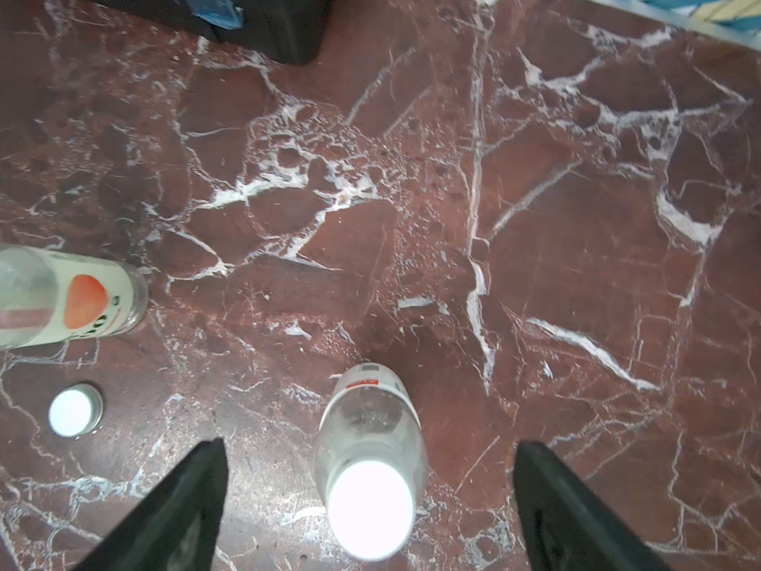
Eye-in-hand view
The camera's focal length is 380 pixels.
In the picture, would the small round white plastic cap at (370, 501) be moved right or left to get to the white bottle cap at (77, 403)?
=> Left
Horizontally in the photo, is the path from the labelled bottle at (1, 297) to the small round white plastic cap at (370, 501) to the right or to the left?
=> Right
Quick one: is the small round white plastic cap at (370, 501) farther from the lens than the white bottle cap at (77, 403), or closer?
=> Closer
If the white bottle cap at (77, 403) were slid to the labelled bottle, which way would it move in the image, down or up?
=> Up
